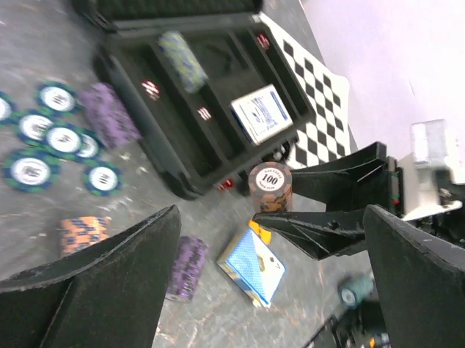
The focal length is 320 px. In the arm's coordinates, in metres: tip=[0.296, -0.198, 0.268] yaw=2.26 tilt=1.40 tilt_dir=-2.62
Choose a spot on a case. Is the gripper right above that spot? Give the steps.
Case: pixel (200, 150)
Where the gripper would land: (92, 272)
Gap right in the image ≈ 0.083 m
Gap up in the image ≈ 0.159 m
Image right, in the arm's axes = (cos(yaw), sin(yaw)) = (cos(2.26), sin(2.26)) = (-0.636, 0.772)
Image up, in the arm's axes = (-sin(yaw), cos(yaw)) = (-0.772, -0.636)
Move = gap right × image right + gap up × image up = 0.083 × (-0.636, 0.772) + 0.159 × (-0.772, -0.636) = (-0.176, -0.037) m
Target = tip + move = (0.296, -0.198) + (-0.176, -0.037) = (0.120, -0.235) m
Length of the move = √((-0.176)² + (-0.037)²) = 0.180 m
Lined up (within 0.02 m)? 0.180 ≥ 0.02, so no
